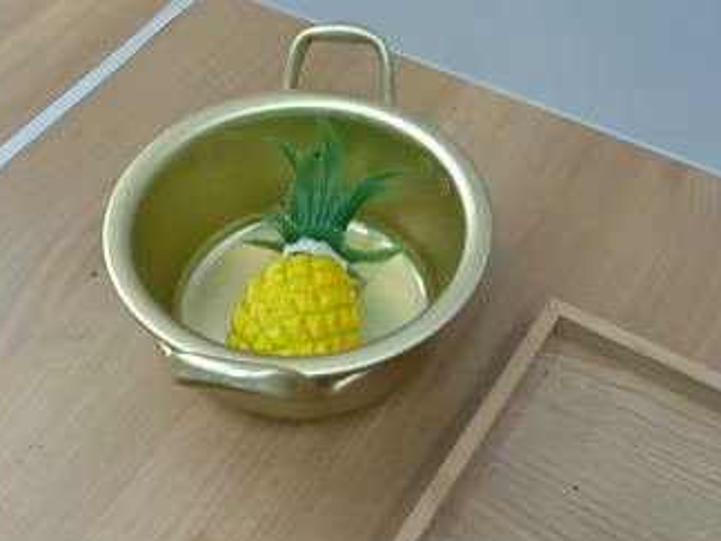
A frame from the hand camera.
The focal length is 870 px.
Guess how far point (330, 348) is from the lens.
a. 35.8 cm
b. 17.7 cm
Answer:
a. 35.8 cm
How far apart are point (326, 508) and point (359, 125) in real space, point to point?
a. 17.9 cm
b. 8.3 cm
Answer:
a. 17.9 cm
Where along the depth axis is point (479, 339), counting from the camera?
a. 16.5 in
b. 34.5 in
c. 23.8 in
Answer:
a. 16.5 in
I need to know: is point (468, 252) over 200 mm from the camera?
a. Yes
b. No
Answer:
a. Yes
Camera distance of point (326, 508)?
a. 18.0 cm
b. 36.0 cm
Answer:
b. 36.0 cm
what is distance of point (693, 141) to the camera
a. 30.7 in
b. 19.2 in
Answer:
b. 19.2 in
